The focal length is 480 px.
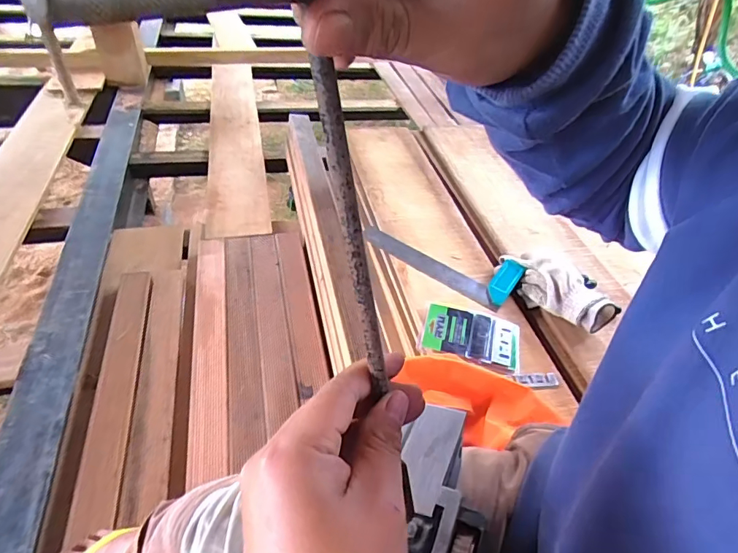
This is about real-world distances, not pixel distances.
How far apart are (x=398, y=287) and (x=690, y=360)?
2.048ft

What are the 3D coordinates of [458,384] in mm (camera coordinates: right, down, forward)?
(120, 145, 629)

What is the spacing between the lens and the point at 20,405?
0.913 meters

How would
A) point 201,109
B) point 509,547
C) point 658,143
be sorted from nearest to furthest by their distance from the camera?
1. point 658,143
2. point 509,547
3. point 201,109

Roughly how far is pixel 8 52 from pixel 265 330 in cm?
174.6

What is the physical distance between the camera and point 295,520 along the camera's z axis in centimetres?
18.7

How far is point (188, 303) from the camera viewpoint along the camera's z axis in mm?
1205

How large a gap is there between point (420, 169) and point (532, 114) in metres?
0.952

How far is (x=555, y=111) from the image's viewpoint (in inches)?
8.74

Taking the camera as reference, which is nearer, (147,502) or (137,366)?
(147,502)

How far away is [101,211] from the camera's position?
4.524 ft

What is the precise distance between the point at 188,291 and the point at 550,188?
1.095 metres

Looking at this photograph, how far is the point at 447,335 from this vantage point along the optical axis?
73.8 cm

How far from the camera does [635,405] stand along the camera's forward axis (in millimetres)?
268

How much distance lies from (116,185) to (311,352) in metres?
0.931

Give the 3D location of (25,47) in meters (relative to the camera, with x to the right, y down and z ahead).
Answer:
(-1.344, -0.898, 1.934)

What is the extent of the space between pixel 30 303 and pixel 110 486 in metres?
1.979

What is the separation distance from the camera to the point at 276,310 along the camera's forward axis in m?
1.148

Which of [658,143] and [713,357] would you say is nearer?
[713,357]

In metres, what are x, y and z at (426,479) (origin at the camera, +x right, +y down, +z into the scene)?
(0.039, 0.137, 0.319)

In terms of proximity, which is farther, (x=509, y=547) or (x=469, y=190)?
(x=469, y=190)

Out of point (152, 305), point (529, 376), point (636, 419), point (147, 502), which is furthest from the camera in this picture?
point (152, 305)

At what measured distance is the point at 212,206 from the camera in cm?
156.6
